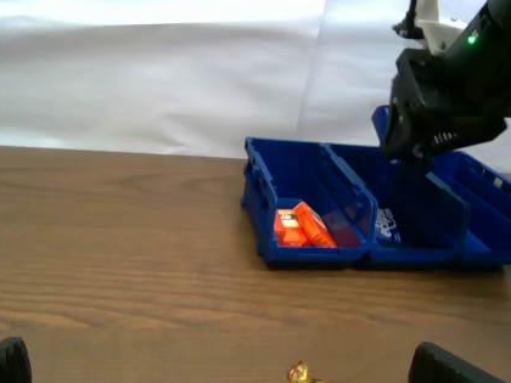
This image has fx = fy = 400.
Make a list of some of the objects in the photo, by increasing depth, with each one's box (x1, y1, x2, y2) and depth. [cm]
1. orange candy packet: [293, 202, 337, 248]; 42.3 cm
2. orange candy packet: [274, 209, 310, 247]; 42.7 cm
3. dark blue candy packet: [375, 208, 403, 247]; 45.0 cm

